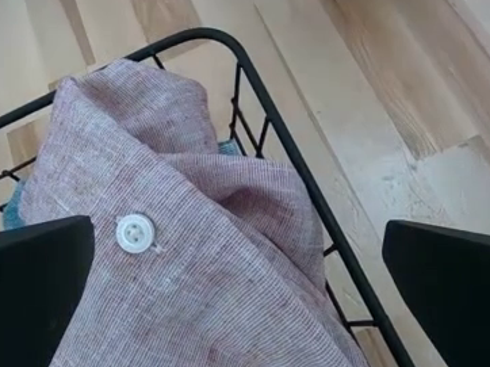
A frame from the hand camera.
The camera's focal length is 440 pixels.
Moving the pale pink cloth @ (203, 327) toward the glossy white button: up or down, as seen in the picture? Up
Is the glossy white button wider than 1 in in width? No
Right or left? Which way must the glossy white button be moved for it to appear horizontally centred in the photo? Right
